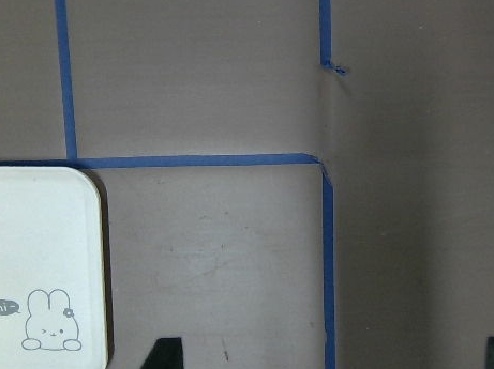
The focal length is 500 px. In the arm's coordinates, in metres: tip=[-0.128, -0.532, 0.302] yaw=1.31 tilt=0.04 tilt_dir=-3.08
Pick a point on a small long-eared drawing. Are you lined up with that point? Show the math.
Small long-eared drawing: pixel (51, 322)
Where the gripper would land: (320, 204)
Offset right in the picture ≈ -0.265 m
Offset up in the picture ≈ -0.113 m
Picture right, in the arm's axes = (cos(yaw), sin(yaw)) = (cos(1.31), sin(1.31)) = (0.258, 0.966)
Picture up, in the arm's axes = (-sin(yaw), cos(yaw)) = (-0.966, 0.258)
Move = offset right × picture right + offset up × picture up = -0.265 × (0.258, 0.966) + (-0.113) × (-0.966, 0.258) = (0.041, -0.285) m
Goal = tip + move = (-0.128, -0.532) + (0.041, -0.285) = (-0.087, -0.817) m
Length of the move = √(0.041² + (-0.285)²) = 0.288 m
Lined up (within 0.02 m)? 0.288 ≥ 0.02, so no
